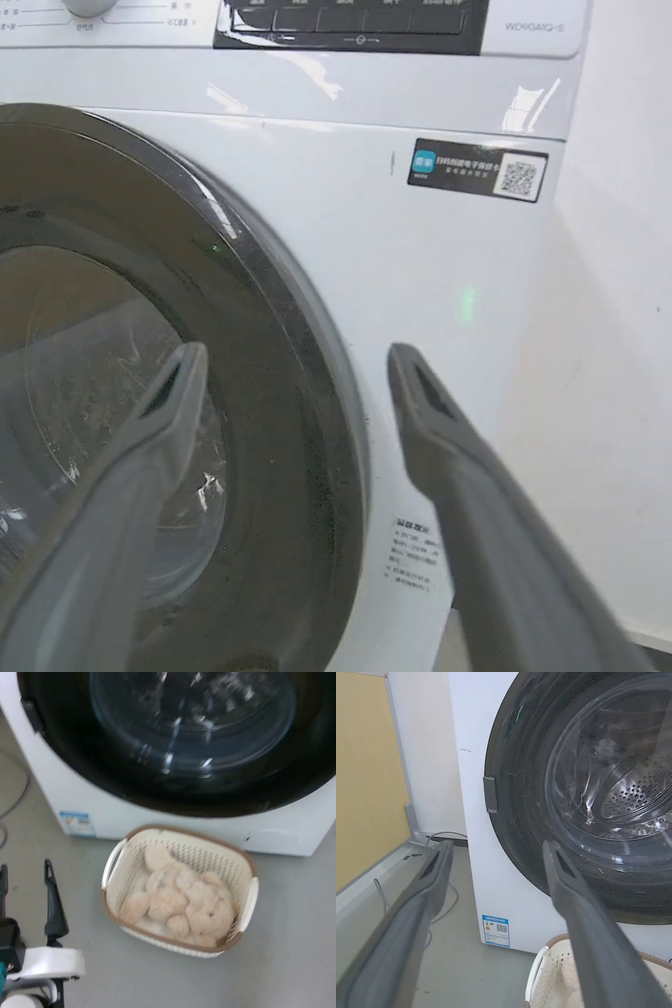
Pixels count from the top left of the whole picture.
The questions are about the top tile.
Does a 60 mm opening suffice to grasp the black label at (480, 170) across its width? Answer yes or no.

Yes.

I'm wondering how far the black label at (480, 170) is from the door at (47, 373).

394 mm.

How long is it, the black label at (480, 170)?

65 mm.

